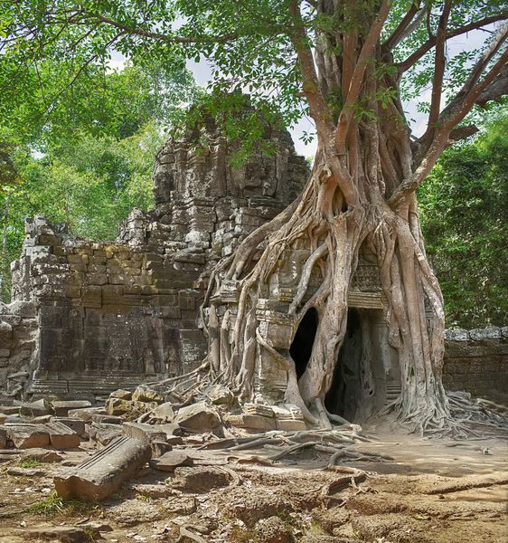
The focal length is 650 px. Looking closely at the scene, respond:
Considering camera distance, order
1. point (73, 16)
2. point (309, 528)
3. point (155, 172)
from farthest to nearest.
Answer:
1. point (155, 172)
2. point (73, 16)
3. point (309, 528)

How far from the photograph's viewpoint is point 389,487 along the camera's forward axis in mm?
5219

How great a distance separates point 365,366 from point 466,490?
4600 mm

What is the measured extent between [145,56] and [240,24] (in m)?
2.06

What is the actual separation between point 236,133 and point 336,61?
1.94m

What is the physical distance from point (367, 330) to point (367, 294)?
0.73 meters

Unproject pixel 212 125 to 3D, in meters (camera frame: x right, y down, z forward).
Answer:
(-0.79, -2.81, 12.45)

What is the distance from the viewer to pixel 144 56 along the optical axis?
995 centimetres

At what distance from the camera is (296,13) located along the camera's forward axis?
8750 millimetres

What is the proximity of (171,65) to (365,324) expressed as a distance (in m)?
5.25

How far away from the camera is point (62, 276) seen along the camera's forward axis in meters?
10.2

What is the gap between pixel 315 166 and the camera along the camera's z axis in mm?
9742

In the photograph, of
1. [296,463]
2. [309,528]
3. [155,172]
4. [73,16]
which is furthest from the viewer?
[155,172]

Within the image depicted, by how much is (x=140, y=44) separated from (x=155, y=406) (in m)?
5.38

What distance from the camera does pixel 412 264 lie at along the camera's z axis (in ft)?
30.8

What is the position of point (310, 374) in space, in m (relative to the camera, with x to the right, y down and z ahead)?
(0.78, 1.41, 8.91)

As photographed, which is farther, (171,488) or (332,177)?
(332,177)

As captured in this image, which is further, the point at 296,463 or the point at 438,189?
the point at 438,189

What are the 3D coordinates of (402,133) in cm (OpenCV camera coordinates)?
(232, -215, 1010)

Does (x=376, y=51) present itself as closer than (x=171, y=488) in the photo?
No

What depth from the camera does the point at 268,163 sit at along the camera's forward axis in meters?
12.5

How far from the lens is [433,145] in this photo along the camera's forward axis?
9.57 metres

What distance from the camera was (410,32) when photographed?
10852 mm
